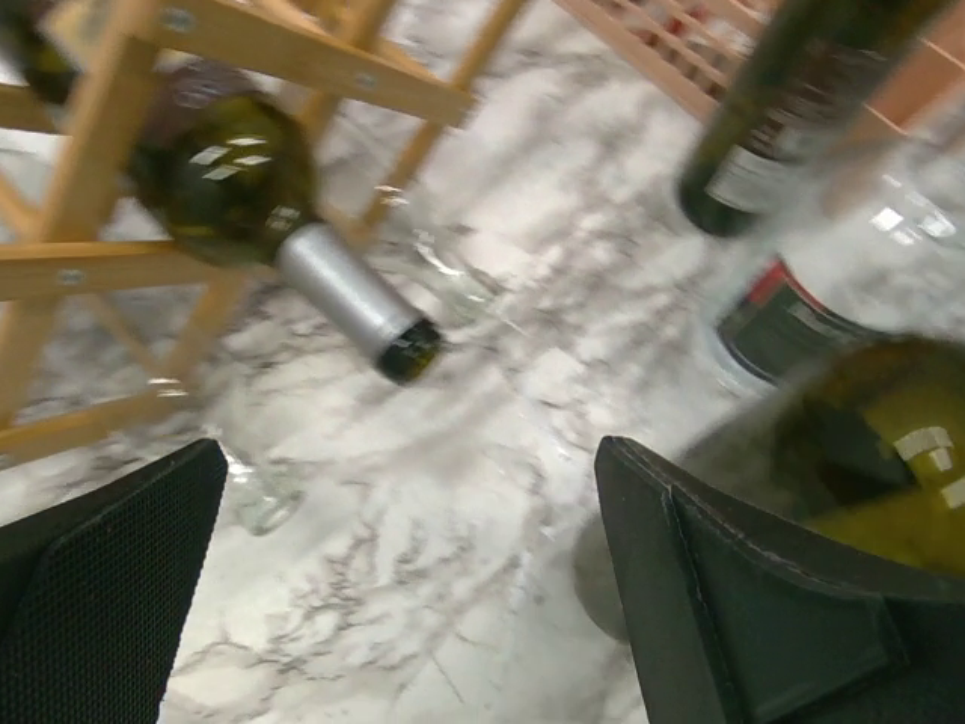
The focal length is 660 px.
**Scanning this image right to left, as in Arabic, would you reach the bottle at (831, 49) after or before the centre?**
Before

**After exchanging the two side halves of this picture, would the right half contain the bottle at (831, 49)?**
No

